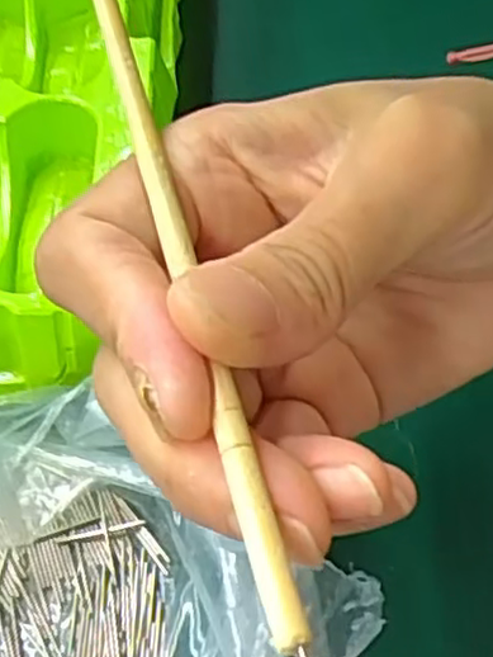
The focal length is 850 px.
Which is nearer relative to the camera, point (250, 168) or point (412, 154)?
point (412, 154)

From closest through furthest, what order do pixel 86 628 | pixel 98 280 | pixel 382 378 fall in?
1. pixel 98 280
2. pixel 382 378
3. pixel 86 628

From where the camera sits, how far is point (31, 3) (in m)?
0.310

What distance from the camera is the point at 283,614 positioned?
4.24 inches

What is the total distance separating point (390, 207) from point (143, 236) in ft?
0.139

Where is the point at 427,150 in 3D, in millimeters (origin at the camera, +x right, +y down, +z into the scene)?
(30, -29, 141)

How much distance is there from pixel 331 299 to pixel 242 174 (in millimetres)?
36

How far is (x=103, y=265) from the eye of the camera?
0.138 meters

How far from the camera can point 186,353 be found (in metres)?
0.126

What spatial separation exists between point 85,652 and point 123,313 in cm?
10.8

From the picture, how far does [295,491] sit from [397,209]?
0.051 metres

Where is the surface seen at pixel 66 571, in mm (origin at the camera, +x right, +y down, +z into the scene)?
(-47, 63, 214)

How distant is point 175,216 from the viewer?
0.149 meters

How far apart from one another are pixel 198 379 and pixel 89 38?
0.738 ft

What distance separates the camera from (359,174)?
143 mm

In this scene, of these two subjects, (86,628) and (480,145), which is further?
(86,628)

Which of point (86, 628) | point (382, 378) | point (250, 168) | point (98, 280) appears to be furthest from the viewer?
point (86, 628)

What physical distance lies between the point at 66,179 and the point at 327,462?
170 mm

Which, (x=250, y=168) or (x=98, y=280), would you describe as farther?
(x=250, y=168)

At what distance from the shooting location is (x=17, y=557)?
0.216 metres

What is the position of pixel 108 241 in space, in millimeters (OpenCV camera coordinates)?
(-23, -14, 142)

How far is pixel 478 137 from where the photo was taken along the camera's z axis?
14.4 centimetres

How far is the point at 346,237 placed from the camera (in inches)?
5.59
